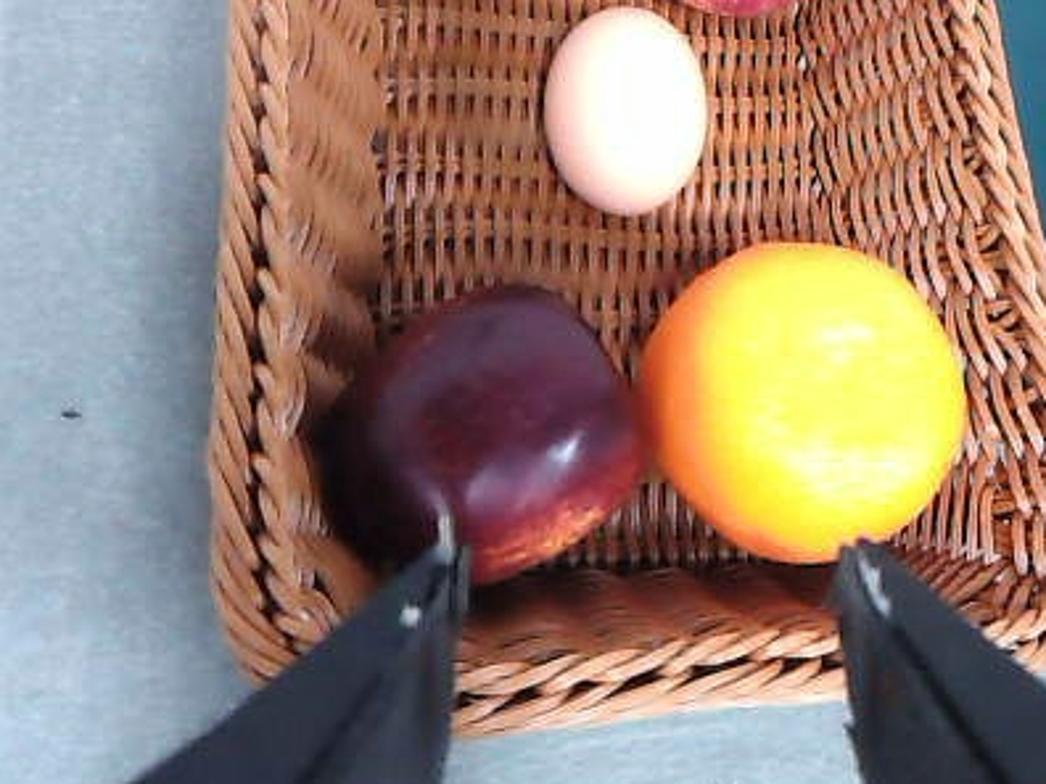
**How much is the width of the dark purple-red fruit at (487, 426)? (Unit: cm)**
6.7 cm

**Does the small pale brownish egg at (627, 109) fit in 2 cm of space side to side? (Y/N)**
N

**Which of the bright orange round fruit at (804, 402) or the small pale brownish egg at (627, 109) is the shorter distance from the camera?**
The bright orange round fruit

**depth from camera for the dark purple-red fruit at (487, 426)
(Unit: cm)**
24.3 cm

